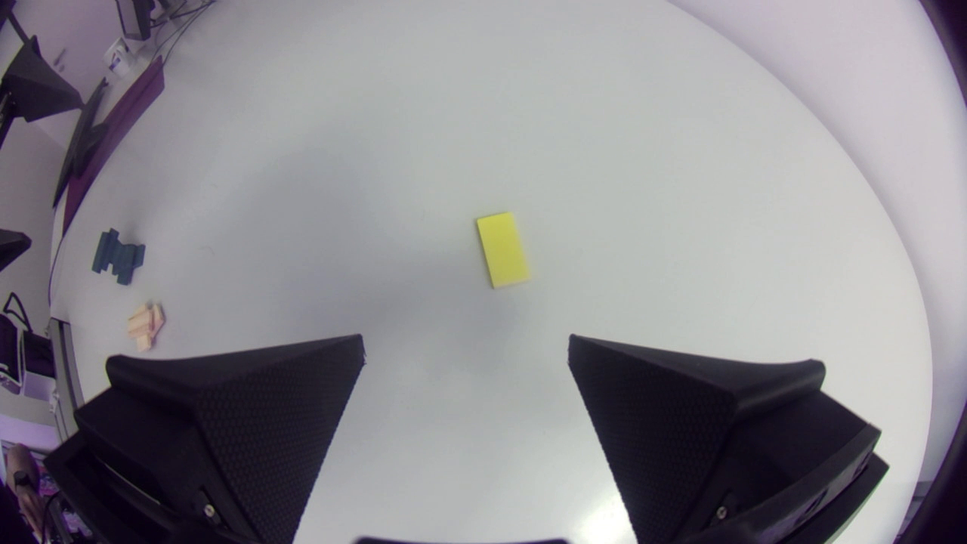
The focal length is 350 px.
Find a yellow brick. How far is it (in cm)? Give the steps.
Position in the image: (503, 249)
Edges: (493, 215), (512, 285)
Apparent size = √((512 − 493)² + (285 − 215)²) = 73 px
True size ≈ 4.3 cm
Depth = focal length × true size / apparent size = 350 × 4.3 / 73 = 20.6 cm
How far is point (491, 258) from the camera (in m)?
0.193
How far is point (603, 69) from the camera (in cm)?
24.6
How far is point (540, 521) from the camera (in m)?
0.145
